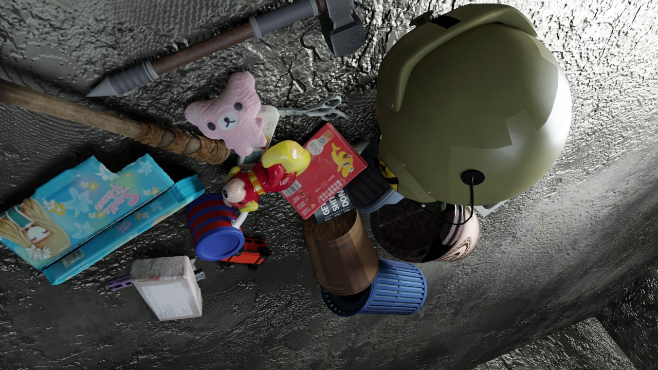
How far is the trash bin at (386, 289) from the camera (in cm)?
108.1
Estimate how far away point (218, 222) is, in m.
0.69
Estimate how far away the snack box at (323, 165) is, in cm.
72.8
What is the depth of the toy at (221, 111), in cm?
59.0
